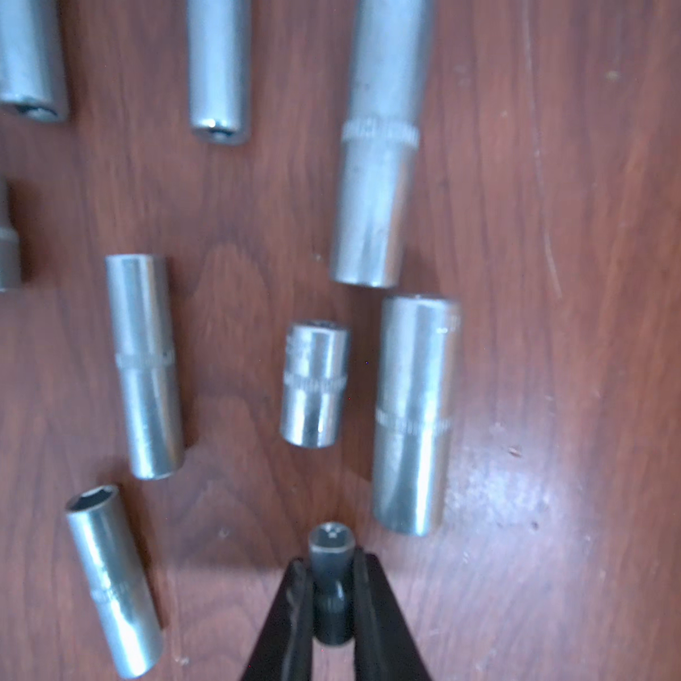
1. Sorting the image centre and the slim socket at 137,291 by x ascending, which comes first, the object or the centre?
A: the centre
B: the object
B
2. If this photo were flipped top-to-bottom, on which side of centre would the slim socket at 137,291 be: right or left?
A: left
B: right
A
